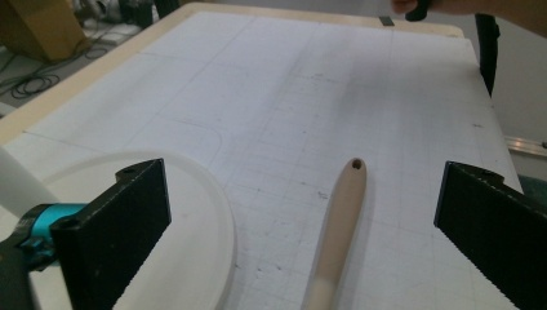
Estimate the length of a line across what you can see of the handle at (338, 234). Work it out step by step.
Actual size ≈ 2.0 cm
Edges: (324, 231), (351, 238)
Size in pixels = √((351 − 324)² + (238 − 231)²) = 28 px
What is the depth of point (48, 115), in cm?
33.9
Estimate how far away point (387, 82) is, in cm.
36.9
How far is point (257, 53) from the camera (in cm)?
43.6
